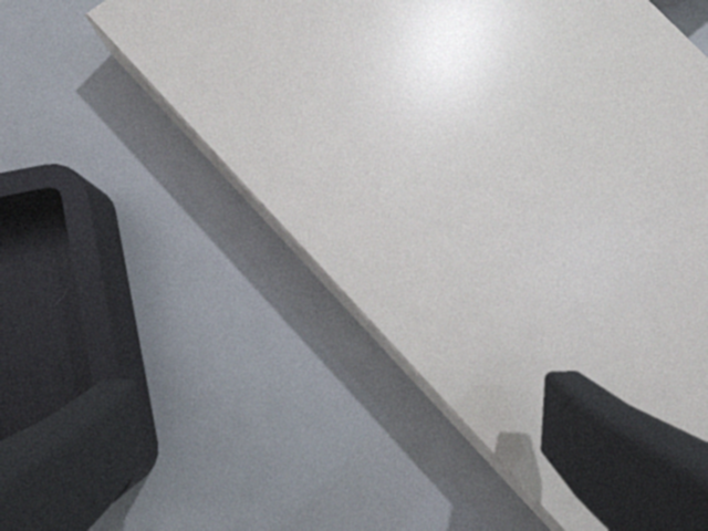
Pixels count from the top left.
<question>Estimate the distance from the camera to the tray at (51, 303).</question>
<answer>Approximately 146 millimetres</answer>
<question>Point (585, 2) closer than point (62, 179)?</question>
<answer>No</answer>
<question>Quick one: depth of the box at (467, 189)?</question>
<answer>Approximately 146 millimetres</answer>
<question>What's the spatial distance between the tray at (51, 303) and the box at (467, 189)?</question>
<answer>Approximately 133 millimetres</answer>
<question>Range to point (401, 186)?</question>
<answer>Approximately 144 millimetres</answer>
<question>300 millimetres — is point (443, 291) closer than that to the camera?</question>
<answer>Yes</answer>
